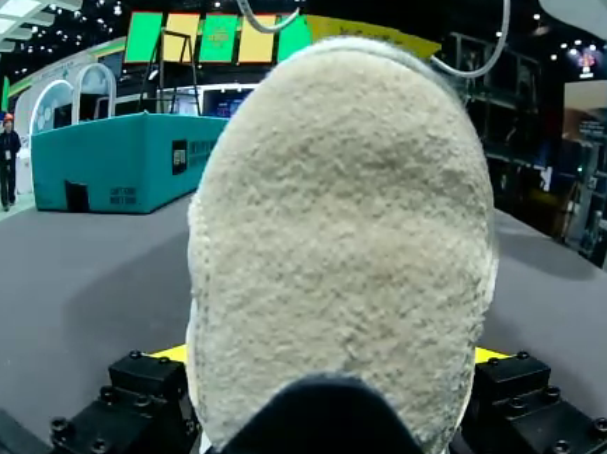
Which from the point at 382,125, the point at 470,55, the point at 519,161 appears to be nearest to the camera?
the point at 382,125

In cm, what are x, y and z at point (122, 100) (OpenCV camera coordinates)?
(-380.6, -258.7, 488.9)

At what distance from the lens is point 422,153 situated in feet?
0.172

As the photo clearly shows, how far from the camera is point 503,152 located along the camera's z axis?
6.961 feet

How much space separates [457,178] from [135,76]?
694.4 cm

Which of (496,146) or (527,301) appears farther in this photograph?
(496,146)

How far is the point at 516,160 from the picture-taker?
2.116 m

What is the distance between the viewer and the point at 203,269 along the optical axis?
56 mm

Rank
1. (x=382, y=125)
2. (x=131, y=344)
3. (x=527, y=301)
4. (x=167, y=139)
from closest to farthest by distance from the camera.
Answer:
1. (x=382, y=125)
2. (x=131, y=344)
3. (x=527, y=301)
4. (x=167, y=139)

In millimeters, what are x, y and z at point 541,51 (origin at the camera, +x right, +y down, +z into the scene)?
(2778, -2218, 2236)

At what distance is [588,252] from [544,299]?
2197 mm

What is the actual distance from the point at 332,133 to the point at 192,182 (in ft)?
1.692

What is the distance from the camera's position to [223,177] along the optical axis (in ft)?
0.188

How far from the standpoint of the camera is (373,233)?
0.051m

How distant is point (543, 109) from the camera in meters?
1.869

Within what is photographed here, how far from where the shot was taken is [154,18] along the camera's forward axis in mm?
4687

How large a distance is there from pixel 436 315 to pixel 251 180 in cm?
4.3

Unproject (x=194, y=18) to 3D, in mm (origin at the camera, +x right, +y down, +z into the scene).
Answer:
(-2525, -4458, 4946)

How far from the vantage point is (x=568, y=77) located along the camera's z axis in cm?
208.4

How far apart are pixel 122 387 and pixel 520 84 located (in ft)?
9.564

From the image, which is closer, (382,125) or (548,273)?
(382,125)

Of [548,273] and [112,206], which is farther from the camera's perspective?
[112,206]

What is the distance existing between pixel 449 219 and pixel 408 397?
0.036m
